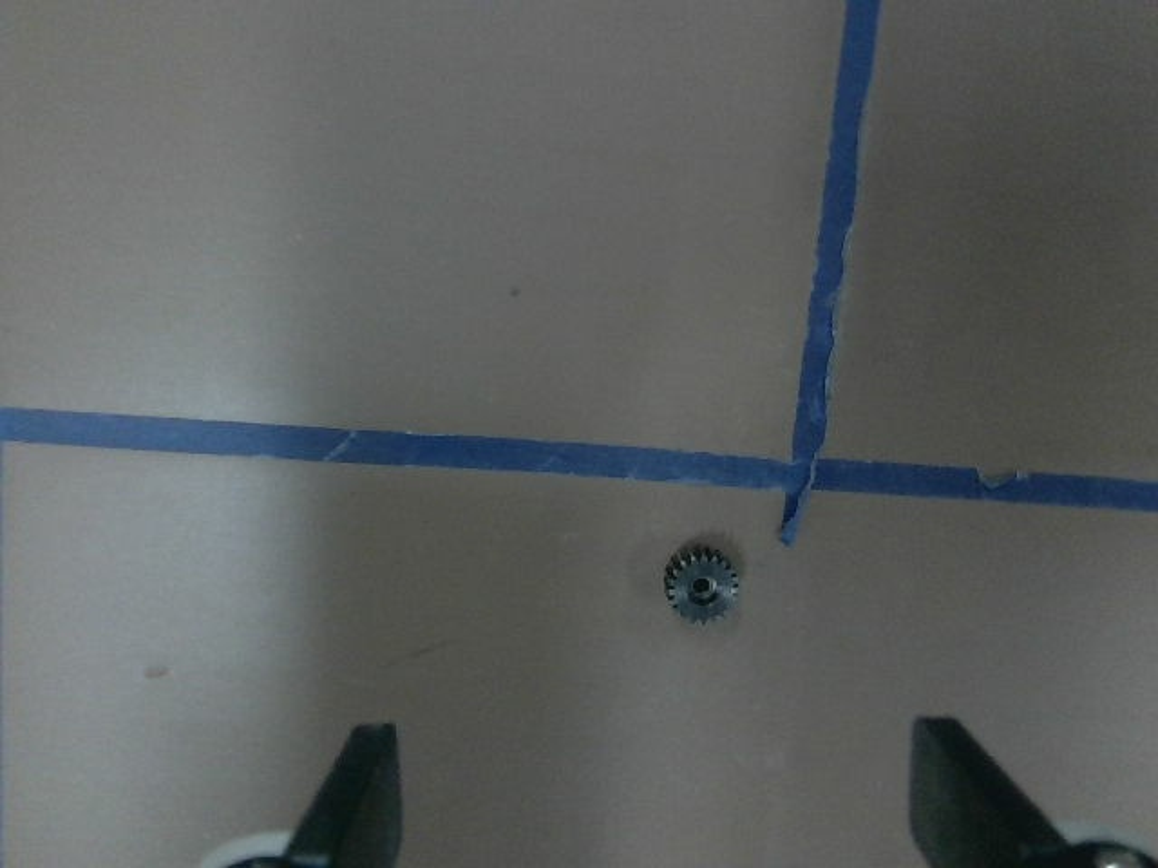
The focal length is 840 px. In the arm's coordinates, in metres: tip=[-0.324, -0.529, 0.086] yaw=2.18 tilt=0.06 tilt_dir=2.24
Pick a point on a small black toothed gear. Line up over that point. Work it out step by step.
Small black toothed gear: pixel (701, 583)
Going straight down, the gripper lands at: (606, 588)
Error right in the picture ≈ 0.029 m
Error up in the picture ≈ 0.001 m
Picture right, in the arm's axes = (cos(yaw), sin(yaw)) = (cos(2.18), sin(2.18)) = (-0.572, 0.820)
Picture up, in the arm's axes = (-sin(yaw), cos(yaw)) = (-0.820, -0.572)
Move = error right · picture right + error up · picture up = 0.029 · (-0.572, 0.820) + 0.001 · (-0.820, -0.572) = (-0.017, 0.023) m
Goal = tip + move = (-0.324, -0.529) + (-0.017, 0.023) = (-0.341, -0.506) m
Length of the move = √((-0.017)² + 0.023²) = 0.029 m
Lined up already (within 0.02 m)? 0.029 ≥ 0.02, so no
